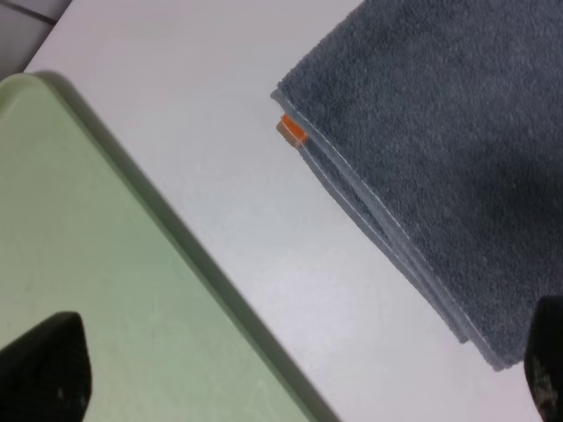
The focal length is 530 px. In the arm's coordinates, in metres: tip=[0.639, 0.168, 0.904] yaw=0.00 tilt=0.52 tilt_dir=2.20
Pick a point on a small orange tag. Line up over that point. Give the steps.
Small orange tag: pixel (291, 131)
Where the gripper would land: (394, 273)
Error right in the image ≈ -0.053 m
Error up in the image ≈ 0.077 m
Image right, in the arm's axes = (cos(yaw), sin(yaw)) = (cos(0.00), sin(0.00)) = (1.000, 0.000)
Image up, in the arm's axes = (-sin(yaw), cos(yaw)) = (0.000, 1.000)
Move = error right × image right + error up × image up = -0.053 × (1.000, 0.000) + 0.077 × (0.000, 1.000) = (-0.053, 0.077) m
New position = tip + move = (0.639, 0.168) + (-0.053, 0.077) = (0.586, 0.245) m
Length of the move = √((-0.053)² + 0.077²) = 0.093 m
Lined up before the move (within 0.02 m)? 0.093 ≥ 0.02, so no
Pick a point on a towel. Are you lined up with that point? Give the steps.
Towel: pixel (439, 149)
Where the gripper would land: (394, 273)
Error right in the image ≈ 0.025 m
Error up in the image ≈ 0.062 m
Image right, in the arm's axes = (cos(yaw), sin(yaw)) = (cos(0.00), sin(0.00)) = (1.000, 0.000)
Image up, in the arm's axes = (-sin(yaw), cos(yaw)) = (0.000, 1.000)
Move = error right × image right + error up × image up = 0.025 × (1.000, 0.000) + 0.062 × (0.000, 1.000) = (0.025, 0.062) m
New position = tip + move = (0.639, 0.168) + (0.025, 0.062) = (0.664, 0.230) m
Length of the move = √(0.025² + 0.062²) = 0.067 m
Lined up (within 0.02 m)? 0.067 ≥ 0.02, so no
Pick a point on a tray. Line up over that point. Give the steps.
Tray: pixel (106, 265)
Where the gripper would land: (394, 273)
Error right in the image ≈ -0.184 m
Error up in the image ≈ 0.001 m
Image right, in the arm's axes = (cos(yaw), sin(yaw)) = (cos(0.00), sin(0.00)) = (1.000, 0.000)
Image up, in the arm's axes = (-sin(yaw), cos(yaw)) = (0.000, 1.000)
Move = error right × image right + error up × image up = -0.184 × (1.000, 0.000) + 0.001 × (0.000, 1.000) = (-0.184, 0.001) m
New position = tip + move = (0.639, 0.168) + (-0.184, 0.001) = (0.455, 0.169) m
Length of the move = √((-0.184)² + 0.001²) = 0.184 m
Lined up before the move (within 0.02 m)? 0.184 ≥ 0.02, so no
